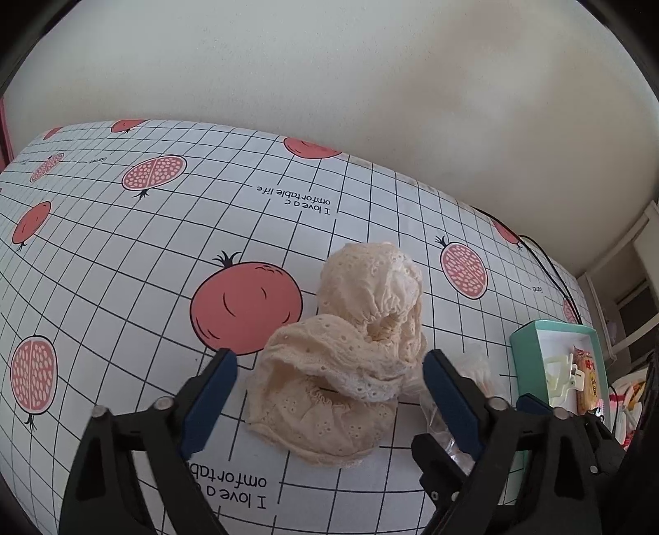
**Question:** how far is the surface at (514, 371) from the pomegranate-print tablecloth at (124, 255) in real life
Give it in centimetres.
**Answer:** 33.1 cm.

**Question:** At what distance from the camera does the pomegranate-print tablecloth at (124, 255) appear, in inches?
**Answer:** 5.5 in.

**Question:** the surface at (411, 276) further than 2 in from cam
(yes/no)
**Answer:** Yes.

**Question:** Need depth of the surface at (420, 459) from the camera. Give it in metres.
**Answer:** 0.098 m.

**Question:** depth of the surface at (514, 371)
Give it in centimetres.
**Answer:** 17.2 cm.

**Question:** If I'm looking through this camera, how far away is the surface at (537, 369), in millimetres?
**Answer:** 148 mm.

